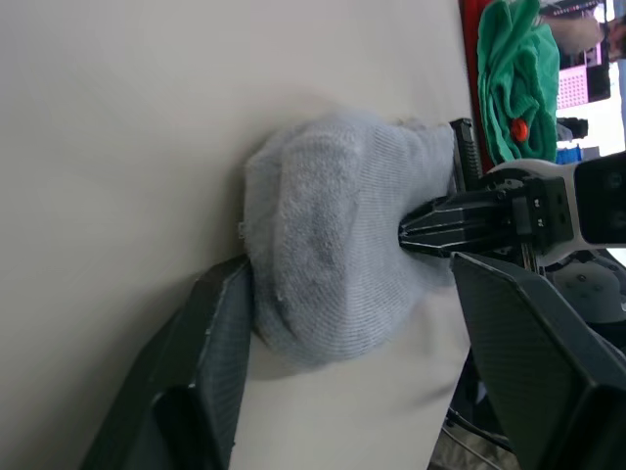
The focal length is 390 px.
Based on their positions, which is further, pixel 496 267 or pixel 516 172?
pixel 516 172

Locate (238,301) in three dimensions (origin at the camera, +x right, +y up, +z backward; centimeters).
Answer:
(-1.5, -1.3, -7.6)

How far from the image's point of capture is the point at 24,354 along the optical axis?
0.06m

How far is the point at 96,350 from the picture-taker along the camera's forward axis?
69mm

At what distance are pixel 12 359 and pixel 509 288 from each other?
0.09 meters

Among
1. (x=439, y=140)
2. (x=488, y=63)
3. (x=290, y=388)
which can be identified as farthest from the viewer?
(x=488, y=63)

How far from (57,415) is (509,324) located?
83 millimetres

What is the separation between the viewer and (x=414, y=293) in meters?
0.15

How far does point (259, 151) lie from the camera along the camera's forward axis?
89 millimetres

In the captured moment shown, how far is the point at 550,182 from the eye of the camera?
0.20 metres

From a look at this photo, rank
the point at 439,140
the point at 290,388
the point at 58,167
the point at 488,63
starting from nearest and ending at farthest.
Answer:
the point at 58,167 → the point at 290,388 → the point at 439,140 → the point at 488,63

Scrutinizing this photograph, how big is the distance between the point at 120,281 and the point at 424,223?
0.397ft

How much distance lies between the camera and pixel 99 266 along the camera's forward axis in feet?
0.23

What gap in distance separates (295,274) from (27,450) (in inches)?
2.10

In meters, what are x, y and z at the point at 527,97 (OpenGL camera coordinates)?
(0.247, 0.157, -0.438)

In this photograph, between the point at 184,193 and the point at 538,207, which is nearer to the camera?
the point at 184,193

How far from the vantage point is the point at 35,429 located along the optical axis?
0.201 feet

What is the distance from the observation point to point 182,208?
81 millimetres

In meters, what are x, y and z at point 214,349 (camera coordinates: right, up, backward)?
(-0.016, -0.019, -0.064)

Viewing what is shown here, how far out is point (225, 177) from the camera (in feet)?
0.29

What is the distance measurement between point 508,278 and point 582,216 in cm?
15.6

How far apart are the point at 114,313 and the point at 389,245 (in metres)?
0.09

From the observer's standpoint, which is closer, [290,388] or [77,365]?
[77,365]
